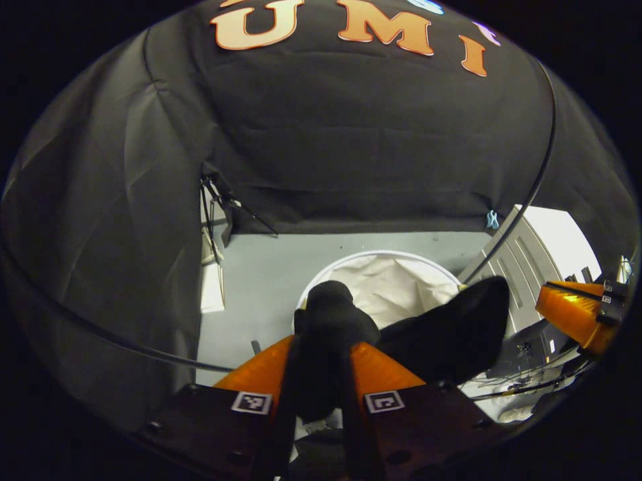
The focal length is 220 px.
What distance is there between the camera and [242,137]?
0.693 m

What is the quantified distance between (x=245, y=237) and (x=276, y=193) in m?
0.340

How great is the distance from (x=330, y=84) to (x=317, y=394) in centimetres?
79.4

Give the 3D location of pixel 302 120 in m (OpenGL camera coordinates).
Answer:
(-0.061, 0.478, -0.638)

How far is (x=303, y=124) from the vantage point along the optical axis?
65.1cm

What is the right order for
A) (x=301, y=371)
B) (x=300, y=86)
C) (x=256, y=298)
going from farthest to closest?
(x=256, y=298) → (x=300, y=86) → (x=301, y=371)

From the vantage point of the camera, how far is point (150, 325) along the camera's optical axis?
481 millimetres

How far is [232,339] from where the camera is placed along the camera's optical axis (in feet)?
2.308

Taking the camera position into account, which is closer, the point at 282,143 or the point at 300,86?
the point at 300,86

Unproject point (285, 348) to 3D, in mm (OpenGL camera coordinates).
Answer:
(-22, -78, -119)

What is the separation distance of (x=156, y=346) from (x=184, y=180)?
0.709 m

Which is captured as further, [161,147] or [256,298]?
[256,298]

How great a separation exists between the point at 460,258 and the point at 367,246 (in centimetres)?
49.6

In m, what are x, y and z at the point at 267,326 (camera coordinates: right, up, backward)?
(-0.206, -0.376, -0.745)

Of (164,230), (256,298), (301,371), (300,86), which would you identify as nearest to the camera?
(301,371)

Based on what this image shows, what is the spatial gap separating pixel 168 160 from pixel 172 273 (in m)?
0.492

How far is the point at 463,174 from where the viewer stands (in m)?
0.767

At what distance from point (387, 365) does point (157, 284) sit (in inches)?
31.36

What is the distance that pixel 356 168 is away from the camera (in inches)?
31.51

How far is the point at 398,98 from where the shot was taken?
54.8 centimetres

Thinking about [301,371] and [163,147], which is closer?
[301,371]

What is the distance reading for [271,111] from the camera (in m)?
0.607

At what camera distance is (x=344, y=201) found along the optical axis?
94.0 cm
